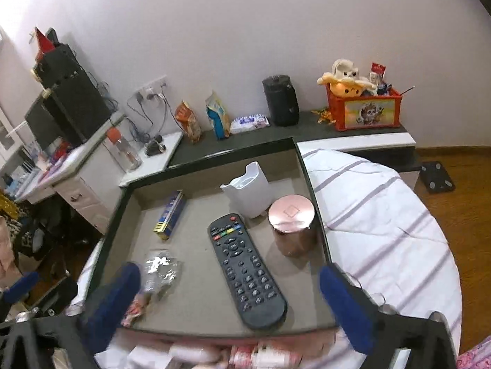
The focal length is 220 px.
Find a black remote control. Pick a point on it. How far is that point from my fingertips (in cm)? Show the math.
Where the fingertips would meet: at (230, 263), depth ≈ 12.9 cm
Black remote control: at (261, 304), depth ≈ 18.2 cm
Ahead = object depth − fingertip depth = 18.2 − 12.9 = 5.3 cm
Right of the fingertips ≈ 2.8 cm
Down from the fingertips ≈ 5.5 cm
Straight-line distance = √(ahead² + right² + down²) = √(5.3² + 2.8² + 5.5²) = 8.1 cm
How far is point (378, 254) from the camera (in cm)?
18.2
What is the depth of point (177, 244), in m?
0.286
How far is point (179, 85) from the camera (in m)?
0.982
